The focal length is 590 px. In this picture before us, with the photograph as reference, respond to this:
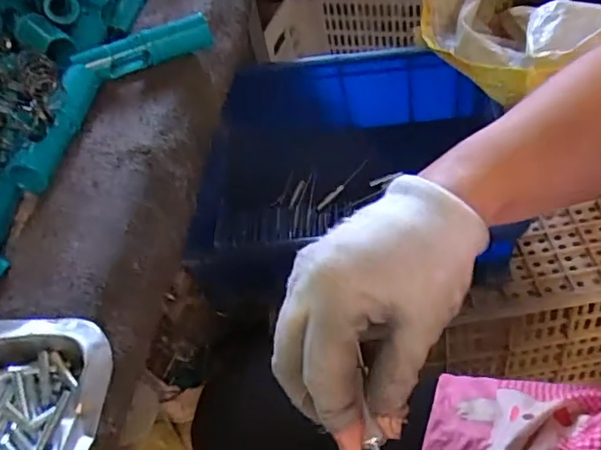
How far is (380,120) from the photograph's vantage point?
2.824 feet

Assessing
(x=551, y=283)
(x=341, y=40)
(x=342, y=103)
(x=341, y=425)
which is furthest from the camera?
(x=341, y=40)

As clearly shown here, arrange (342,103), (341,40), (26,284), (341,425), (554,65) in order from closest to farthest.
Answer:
1. (341,425)
2. (26,284)
3. (554,65)
4. (342,103)
5. (341,40)

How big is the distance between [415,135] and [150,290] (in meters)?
0.57

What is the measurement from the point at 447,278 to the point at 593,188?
0.426ft

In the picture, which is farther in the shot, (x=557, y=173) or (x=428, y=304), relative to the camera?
(x=557, y=173)

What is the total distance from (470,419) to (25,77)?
42.8 cm

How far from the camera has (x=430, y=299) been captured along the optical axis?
9.96 inches

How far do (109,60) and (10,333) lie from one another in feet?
0.97

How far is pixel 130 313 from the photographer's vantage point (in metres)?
0.39

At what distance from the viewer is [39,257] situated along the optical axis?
1.331ft

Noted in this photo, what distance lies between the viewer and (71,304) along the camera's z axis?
1.239ft

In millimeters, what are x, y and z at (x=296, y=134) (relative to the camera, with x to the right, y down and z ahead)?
(-4, -134, 882)

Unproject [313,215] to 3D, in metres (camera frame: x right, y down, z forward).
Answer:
(0.020, -0.013, 0.829)

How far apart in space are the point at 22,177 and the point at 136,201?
3.35 inches

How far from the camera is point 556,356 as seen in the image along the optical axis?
0.79 meters

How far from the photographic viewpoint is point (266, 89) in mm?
816

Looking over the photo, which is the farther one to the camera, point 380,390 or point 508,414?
point 508,414

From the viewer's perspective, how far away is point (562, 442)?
40.0cm

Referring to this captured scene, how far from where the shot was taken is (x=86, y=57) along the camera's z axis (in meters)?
0.54

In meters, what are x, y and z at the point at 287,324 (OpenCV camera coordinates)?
(-0.005, 0.044, 0.267)

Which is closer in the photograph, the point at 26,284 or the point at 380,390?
the point at 380,390

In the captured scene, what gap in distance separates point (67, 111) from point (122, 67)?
8.4 cm
